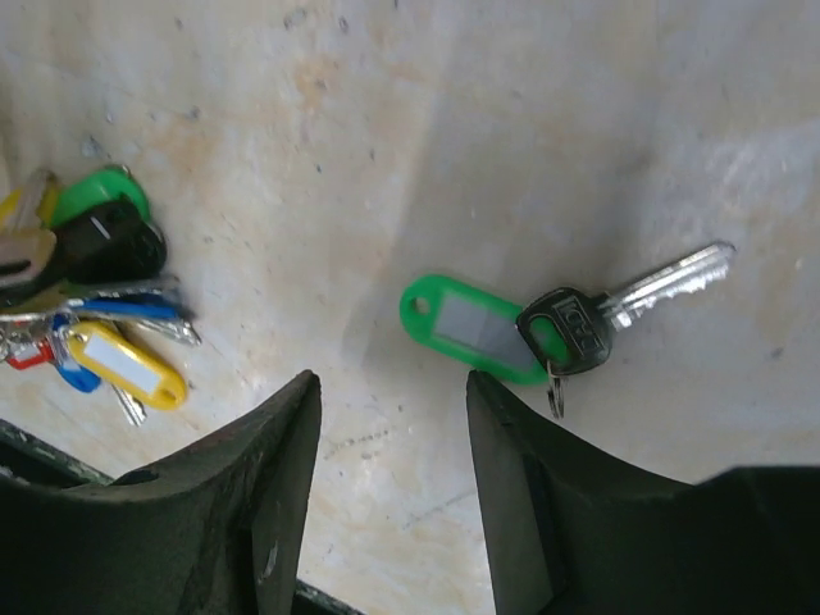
Turn this picture upside down. Is the red-tagged key seen at (39, 352) then on the left or right of the green-tagged key seen at (451, 317)?
right
If someone named the wrong side of the green-tagged key seen at (451, 317) for the red-tagged key seen at (39, 352) from the camera's view, which side would a correction say: left or right?
left
